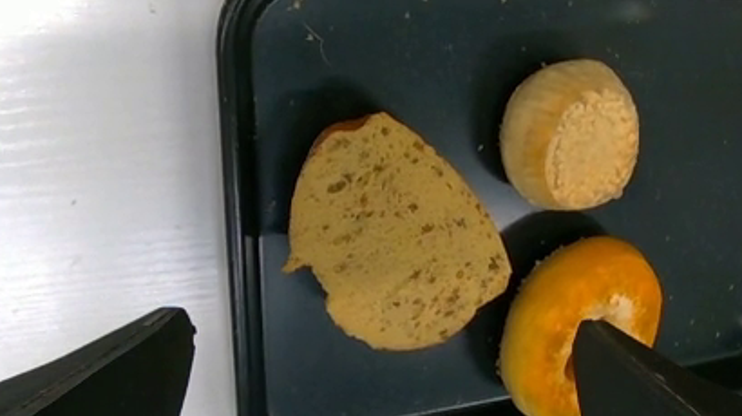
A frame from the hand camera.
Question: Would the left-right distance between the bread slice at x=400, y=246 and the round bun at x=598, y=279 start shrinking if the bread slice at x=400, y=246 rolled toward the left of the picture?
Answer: No.

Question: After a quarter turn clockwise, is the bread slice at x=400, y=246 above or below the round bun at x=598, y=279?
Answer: Above.

